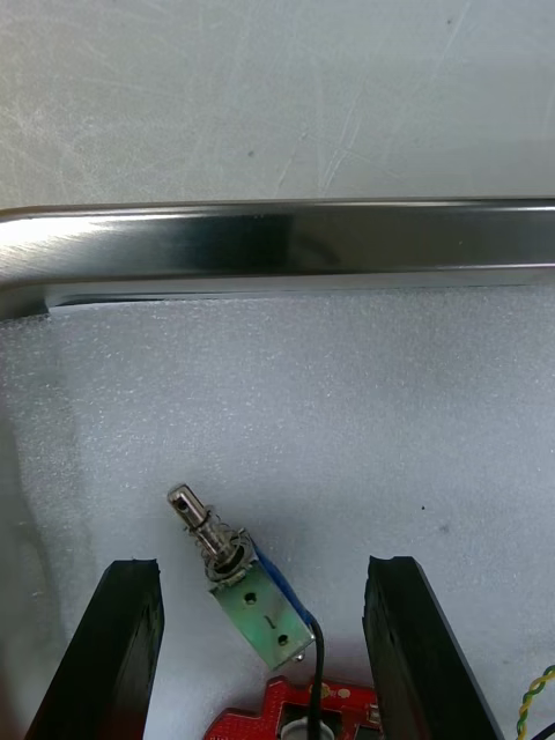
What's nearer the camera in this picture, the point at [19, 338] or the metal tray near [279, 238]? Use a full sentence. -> Of the two, the point at [19, 338] and the metal tray near [279, 238], the one nearest the camera is the metal tray near [279, 238].
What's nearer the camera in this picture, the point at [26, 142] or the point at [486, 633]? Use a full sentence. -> Of the two, the point at [26, 142] and the point at [486, 633], the one nearest the camera is the point at [26, 142].
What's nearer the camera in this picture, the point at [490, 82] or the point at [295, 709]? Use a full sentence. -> Of the two, the point at [490, 82] and the point at [295, 709], the one nearest the camera is the point at [490, 82].
